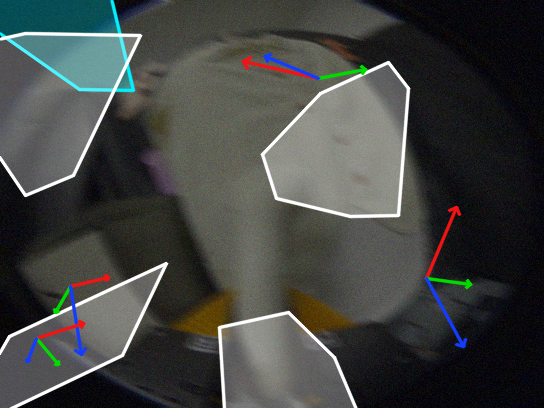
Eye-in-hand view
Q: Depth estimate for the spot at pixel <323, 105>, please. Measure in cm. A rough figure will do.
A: 27
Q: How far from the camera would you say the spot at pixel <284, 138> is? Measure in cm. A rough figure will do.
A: 27
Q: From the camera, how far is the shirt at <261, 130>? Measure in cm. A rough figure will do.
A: 26
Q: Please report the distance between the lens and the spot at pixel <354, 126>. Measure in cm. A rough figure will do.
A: 27
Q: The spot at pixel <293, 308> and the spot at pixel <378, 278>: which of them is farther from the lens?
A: spot at pixel <378, 278>
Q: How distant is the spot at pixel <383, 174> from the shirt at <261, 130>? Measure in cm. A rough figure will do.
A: 21
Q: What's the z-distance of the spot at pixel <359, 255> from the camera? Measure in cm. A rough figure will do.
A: 26
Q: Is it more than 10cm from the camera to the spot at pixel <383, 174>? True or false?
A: true
